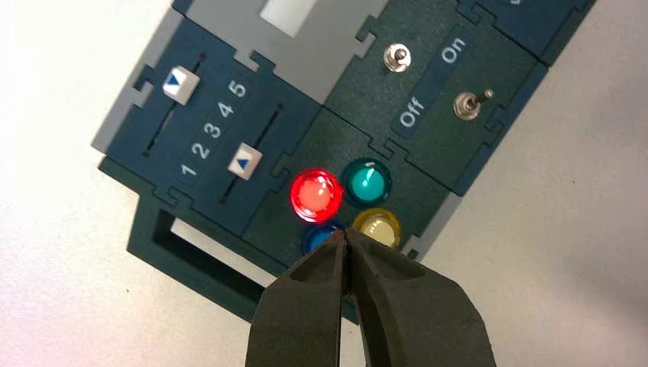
### Tell me the distance between the camera and the surface at [251, 50].
A) 0.137 meters
B) 0.203 meters
B) 0.203 meters

### How far is it from the surface at [69, 245] over to the surface at [272, 296]?
A) 0.313 meters
B) 0.204 meters
C) 0.087 meters
D) 0.134 meters
A) 0.313 meters

### Tell me the distance from the viewpoint to the surface at [69, 245].
A) 0.177 meters
B) 0.300 meters
B) 0.300 meters

### Compared with the surface at [272, 296], is the surface at [487, 309] closer to the camera?
A) Yes
B) No
B) No

### How far is the surface at [251, 50] located from the surface at [144, 218]?
A) 0.063 meters
B) 0.256 meters
C) 0.127 meters
C) 0.127 meters

